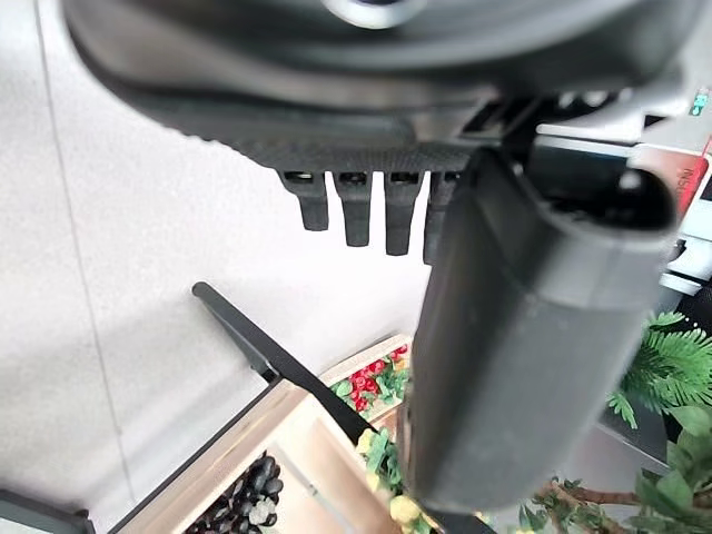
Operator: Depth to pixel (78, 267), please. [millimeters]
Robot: 494 mm
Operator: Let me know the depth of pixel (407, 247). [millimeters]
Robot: 177 mm
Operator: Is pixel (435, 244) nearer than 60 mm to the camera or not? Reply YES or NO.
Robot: NO
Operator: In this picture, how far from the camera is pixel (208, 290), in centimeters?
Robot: 62.9 cm
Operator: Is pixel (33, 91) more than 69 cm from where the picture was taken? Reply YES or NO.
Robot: NO
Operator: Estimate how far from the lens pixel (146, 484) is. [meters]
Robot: 0.728 m
